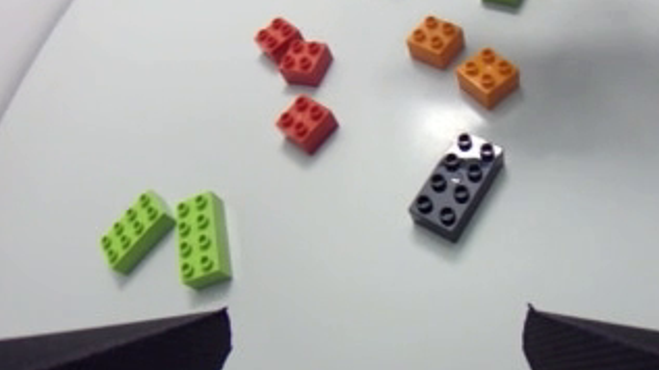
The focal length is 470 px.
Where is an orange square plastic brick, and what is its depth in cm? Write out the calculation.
Position in the image: (489, 75)
Endpoints: (469, 59), (506, 95)
Size in pixels = √((506 − 469)² + (95 − 59)²) = 52 px
True size ≈ 3.5 cm
Distance from the camera = focal length × true size ÷ size in pixels = 470 × 3.5 ÷ 52 = 31.6 cm
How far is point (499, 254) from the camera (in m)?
0.27
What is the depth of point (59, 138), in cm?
44.6
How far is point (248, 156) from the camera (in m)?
0.35
